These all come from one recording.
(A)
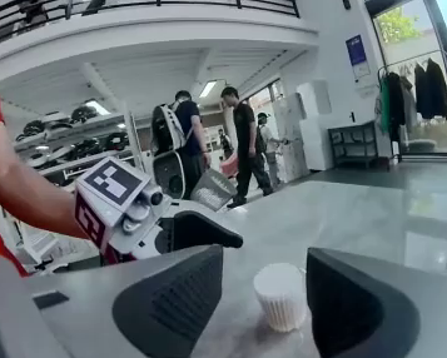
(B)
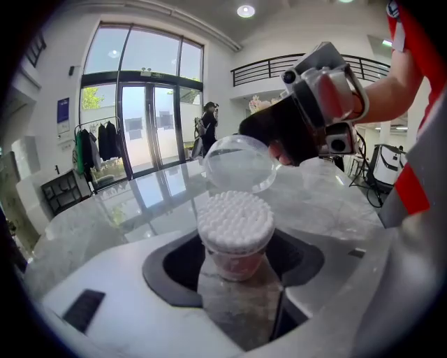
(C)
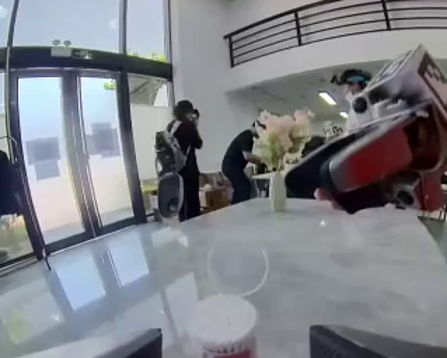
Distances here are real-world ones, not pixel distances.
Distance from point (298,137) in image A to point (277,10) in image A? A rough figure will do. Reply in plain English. Approximately 2.4 metres.
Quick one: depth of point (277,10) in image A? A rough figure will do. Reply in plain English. Approximately 2.4 metres.
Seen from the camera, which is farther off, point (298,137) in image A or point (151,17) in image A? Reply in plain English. Farther: point (298,137) in image A
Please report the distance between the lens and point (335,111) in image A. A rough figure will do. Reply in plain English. 2.7 metres or so.
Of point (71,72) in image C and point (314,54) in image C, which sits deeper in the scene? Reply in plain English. Probably point (314,54) in image C.
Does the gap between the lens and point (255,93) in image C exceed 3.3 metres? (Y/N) Y
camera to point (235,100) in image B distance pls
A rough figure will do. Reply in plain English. That's 3.6 metres.
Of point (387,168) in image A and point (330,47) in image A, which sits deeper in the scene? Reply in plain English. Point (330,47) in image A, it's more distant.
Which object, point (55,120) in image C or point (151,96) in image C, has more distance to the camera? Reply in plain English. It would be point (151,96) in image C.
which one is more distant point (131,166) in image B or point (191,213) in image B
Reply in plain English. Point (131,166) in image B is the more distant one.
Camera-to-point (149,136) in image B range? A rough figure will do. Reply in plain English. That's 2.2 metres.
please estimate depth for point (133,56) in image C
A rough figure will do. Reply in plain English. About 3.0 metres.
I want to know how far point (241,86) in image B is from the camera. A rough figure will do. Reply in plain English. Estimated at 3.1 metres.
